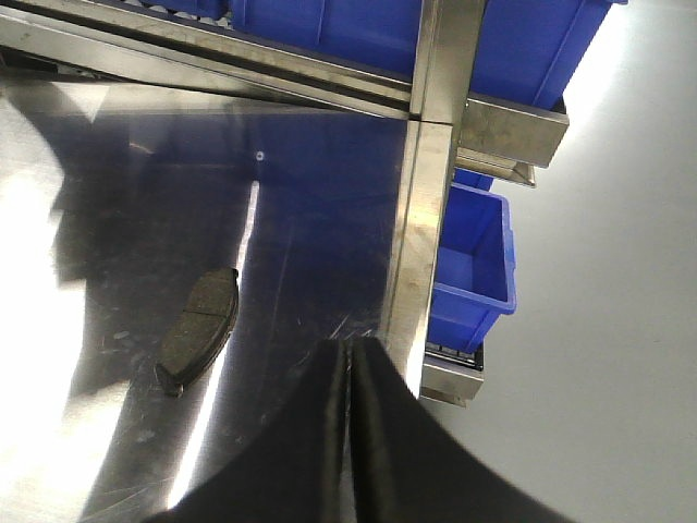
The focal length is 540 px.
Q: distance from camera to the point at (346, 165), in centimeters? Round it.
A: Depth: 58 centimeters.
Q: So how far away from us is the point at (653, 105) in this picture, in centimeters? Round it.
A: Approximately 249 centimeters.
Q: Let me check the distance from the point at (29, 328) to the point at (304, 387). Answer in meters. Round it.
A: 0.38 meters
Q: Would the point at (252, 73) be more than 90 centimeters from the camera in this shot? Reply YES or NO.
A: NO
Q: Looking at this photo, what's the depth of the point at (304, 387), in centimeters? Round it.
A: Looks like 9 centimeters.
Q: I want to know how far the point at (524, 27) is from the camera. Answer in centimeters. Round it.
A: Its depth is about 67 centimeters.
